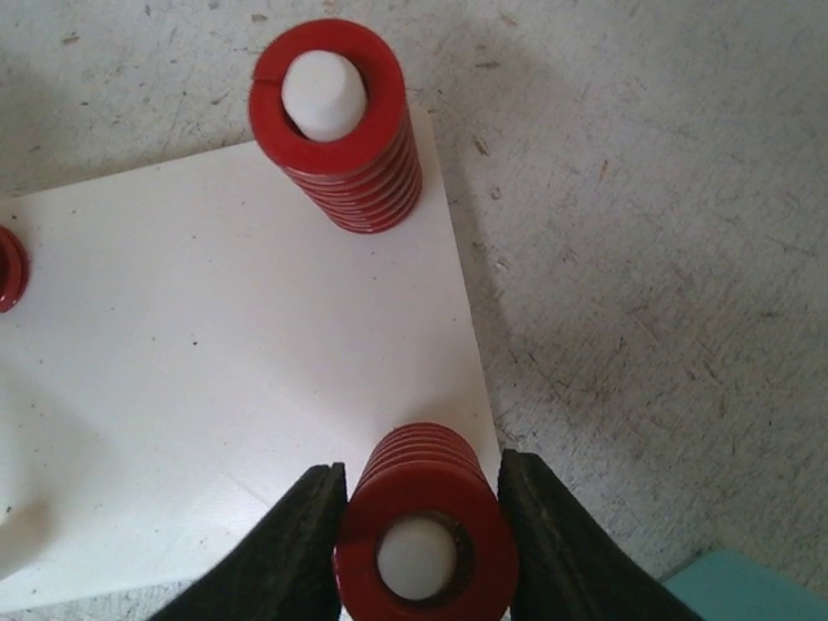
The red spring seen at (421, 471) is at a depth of 0.086 metres.
Viewed through the wrist-mounted camera, the red spring seen at (421, 471) is displaced vertically from the gripper's boresight by 0.009 metres up.
The sideways correction needed to align the end effector with the red spring seen at (421, 471) is 0.001 metres to the right.
